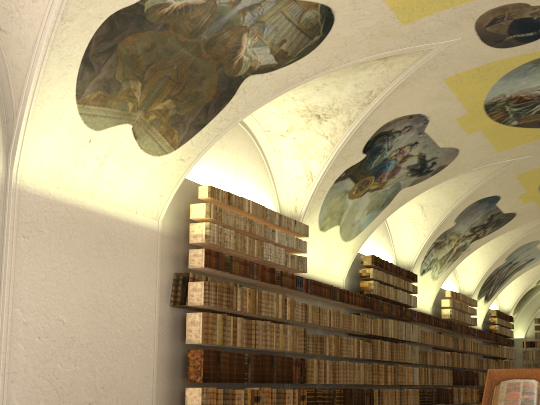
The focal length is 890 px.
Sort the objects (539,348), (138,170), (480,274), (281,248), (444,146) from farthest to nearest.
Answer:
(539,348)
(480,274)
(444,146)
(281,248)
(138,170)

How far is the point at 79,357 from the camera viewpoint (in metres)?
11.2

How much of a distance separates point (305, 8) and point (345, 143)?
4.59 meters

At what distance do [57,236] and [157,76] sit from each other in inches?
95.8

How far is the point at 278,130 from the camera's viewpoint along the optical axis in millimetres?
16477

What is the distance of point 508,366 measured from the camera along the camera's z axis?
35924 mm

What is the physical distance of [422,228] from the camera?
2376cm

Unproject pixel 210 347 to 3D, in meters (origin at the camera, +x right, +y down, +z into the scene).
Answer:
(-0.97, 2.36, 14.47)

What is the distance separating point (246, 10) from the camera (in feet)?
38.4

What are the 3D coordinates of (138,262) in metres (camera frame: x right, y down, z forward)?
(-1.84, 0.85, 12.61)

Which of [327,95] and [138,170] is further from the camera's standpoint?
[327,95]

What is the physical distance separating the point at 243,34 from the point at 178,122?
1.56 meters

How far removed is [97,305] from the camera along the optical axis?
1167 centimetres

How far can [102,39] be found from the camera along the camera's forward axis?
1061 centimetres

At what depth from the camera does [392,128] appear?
1700cm

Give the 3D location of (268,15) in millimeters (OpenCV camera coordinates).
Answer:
(-11, -2495, 12017)

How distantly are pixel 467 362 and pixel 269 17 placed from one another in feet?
64.7

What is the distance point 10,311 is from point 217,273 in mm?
4362

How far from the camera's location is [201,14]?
11.3 m

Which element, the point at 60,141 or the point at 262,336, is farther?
the point at 262,336

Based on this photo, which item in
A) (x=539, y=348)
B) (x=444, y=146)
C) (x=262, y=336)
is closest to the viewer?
(x=262, y=336)

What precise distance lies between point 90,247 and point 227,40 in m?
3.28

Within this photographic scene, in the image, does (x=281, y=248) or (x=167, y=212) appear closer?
(x=167, y=212)
